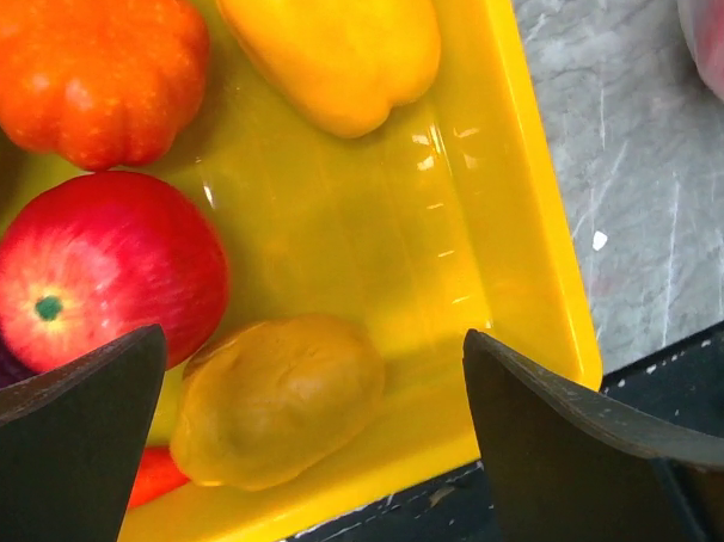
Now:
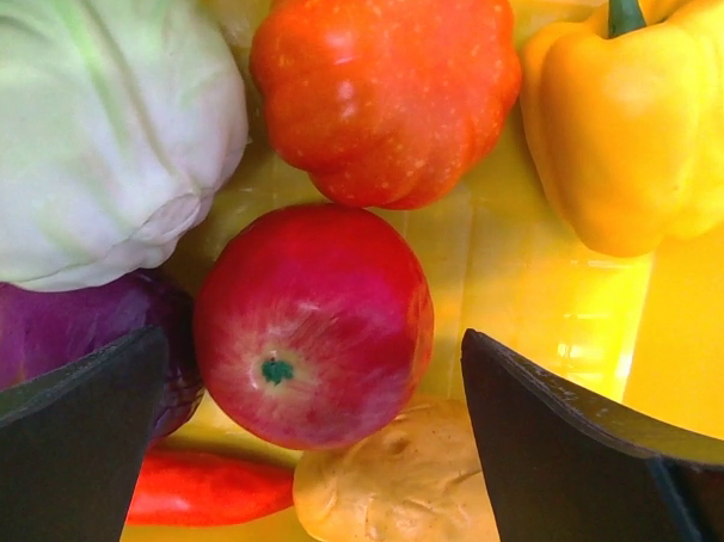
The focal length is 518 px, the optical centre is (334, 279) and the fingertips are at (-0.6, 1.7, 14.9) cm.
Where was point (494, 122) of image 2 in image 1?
[176, 53]
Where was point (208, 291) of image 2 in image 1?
out of view
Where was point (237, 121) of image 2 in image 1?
out of view
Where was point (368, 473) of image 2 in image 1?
[209, 395]
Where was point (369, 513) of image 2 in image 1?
[219, 428]
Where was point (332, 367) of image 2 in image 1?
[89, 286]
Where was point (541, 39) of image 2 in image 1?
out of view
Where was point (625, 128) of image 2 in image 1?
[274, 16]
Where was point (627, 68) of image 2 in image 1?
out of view
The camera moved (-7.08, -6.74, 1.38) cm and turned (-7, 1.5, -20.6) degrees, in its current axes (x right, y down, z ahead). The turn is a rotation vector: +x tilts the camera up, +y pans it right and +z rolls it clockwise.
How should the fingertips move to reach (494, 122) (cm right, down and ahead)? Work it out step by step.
Match in image 1: (176, 53)
Lens distortion: small
Corrected for the turn = (176, 53) rotated by (7, -1.5, 20.6) degrees = (258, -76)
Shift in x = 258 − 494 = -236 px
Pixels from centre = 258 − 334 = -76 px
Depth = (focal length × move right − pixels from centre × move ahead) ÷ shift = (518 × (-7.08) − (-76) × 1.38) ÷ (-236) = (-3667.44 − (-104.88)) ÷ (-236) = -3562.56 ÷ (-236) = 15.1 cm
Right of the camera = (x − centre x) × depth ÷ focal length = (494 − 334) × 15.1 ÷ 518 = 4.7 cm
Down from the camera = (y − centre y) × depth ÷ focal length = (122 − 279) × 15.1 ÷ 518 = -4.6 cm
From the fingertips = (right, down, depth) − fingertips = (4.7, -4.6, 15.1) − (-0.6, 1.7, 14.9) = (5.3, -6.3, 0.2) cm
Between the fingers? no
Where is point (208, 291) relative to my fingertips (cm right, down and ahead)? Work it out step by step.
Match in image 1: out of view, so can't triangulate
Estimated depth ≈ 14.9 cm
Right of the camera = (x − centre x) × depth ÷ focal length = (208 − 334) × 14.9 ÷ 518 = -3.6 cm
Down from the camera = (y − centre y) × depth ÷ focal length = (291 − 279) × 14.9 ÷ 518 = 0.3 cm
From the fingertips = (right, down, depth) − fingertips = (-3.6, 0.3, 14.9) − (-0.6, 1.7, 14.9) = (-3.0, -1.4, 0.0) cm
Between the fingers? maybe
